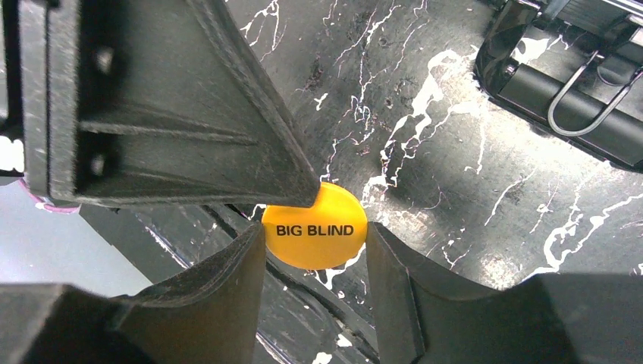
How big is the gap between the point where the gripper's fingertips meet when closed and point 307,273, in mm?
168

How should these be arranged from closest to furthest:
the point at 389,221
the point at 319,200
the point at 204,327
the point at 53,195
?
the point at 204,327
the point at 53,195
the point at 319,200
the point at 389,221

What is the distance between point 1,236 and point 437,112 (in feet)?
1.99

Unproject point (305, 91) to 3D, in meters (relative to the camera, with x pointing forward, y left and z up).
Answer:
(0.278, 0.014, 0.079)

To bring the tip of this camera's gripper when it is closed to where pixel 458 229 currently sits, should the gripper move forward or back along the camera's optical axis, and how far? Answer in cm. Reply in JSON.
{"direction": "forward", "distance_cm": 10.0}

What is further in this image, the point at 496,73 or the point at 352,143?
the point at 352,143

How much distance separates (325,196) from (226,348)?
2.88 inches

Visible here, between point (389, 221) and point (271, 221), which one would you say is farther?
point (389, 221)

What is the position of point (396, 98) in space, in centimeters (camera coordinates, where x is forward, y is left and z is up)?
(25.2, -5.7, 6.6)

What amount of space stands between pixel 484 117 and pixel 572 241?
10.4 cm

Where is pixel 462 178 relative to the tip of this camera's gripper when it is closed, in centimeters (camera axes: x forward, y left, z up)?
(9.4, -10.6, 2.4)

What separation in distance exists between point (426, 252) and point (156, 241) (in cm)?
28.8

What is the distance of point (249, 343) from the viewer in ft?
0.34

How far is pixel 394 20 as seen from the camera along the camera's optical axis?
0.24 meters

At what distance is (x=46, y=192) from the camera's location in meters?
0.09

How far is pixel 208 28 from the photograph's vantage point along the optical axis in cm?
8.4

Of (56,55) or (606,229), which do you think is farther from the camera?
(606,229)

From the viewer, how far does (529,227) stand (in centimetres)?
23.2

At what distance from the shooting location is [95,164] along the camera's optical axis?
0.09 meters

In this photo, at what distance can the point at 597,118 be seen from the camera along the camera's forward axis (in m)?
0.19

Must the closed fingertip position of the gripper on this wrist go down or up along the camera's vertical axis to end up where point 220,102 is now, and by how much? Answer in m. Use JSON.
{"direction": "up", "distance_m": 0.044}

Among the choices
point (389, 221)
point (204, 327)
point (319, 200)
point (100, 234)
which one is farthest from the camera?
point (100, 234)

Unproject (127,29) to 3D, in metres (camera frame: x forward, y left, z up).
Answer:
(0.084, 0.050, 0.040)

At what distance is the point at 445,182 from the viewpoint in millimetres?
248

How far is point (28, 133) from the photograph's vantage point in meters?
0.08

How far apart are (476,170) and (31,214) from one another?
54.9cm

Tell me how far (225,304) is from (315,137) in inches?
8.45
